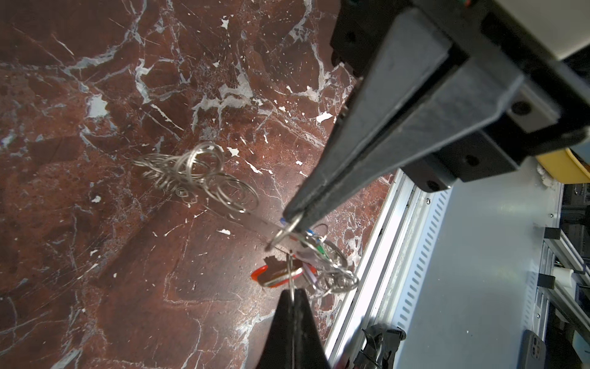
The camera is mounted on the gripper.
[request] Let me know the depth of the spot at pixel 48,314. Reply in plain English.
[reply] Estimated at 16.5 cm.
[request] How far back from the lens is the spot at pixel 114,112? Reply in plain English.
[reply] Roughly 19.3 cm from the viewpoint.
[request] In terms of distance from the camera, does the spot at pixel 316,127 exceed the spot at pixel 302,199?
[reply] yes
[request] How far does the spot at pixel 367,310 lie from the point of view of this shot? Reply in plain English.
[reply] Roughly 29.2 cm from the viewpoint.
